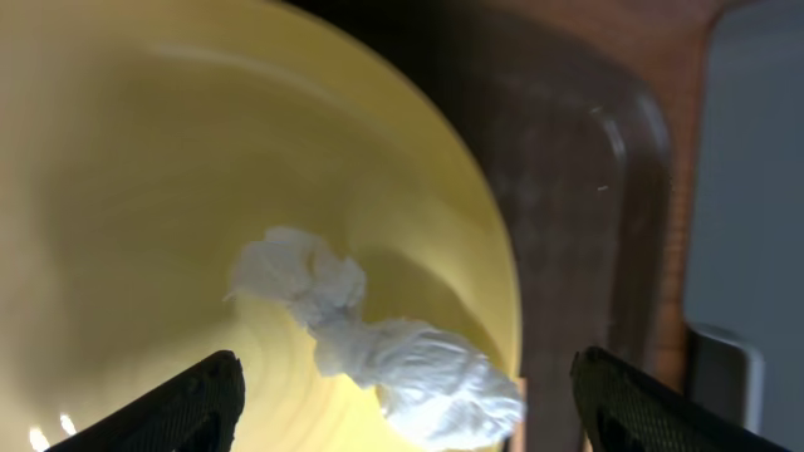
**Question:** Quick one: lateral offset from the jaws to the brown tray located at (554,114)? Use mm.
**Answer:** right 60 mm

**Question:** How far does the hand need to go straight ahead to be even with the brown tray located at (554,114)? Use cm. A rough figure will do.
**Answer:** around 9 cm

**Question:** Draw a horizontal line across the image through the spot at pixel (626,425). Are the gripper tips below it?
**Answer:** no

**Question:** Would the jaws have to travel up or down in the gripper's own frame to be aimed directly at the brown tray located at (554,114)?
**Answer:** up

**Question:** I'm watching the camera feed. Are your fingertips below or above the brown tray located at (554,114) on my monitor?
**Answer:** below

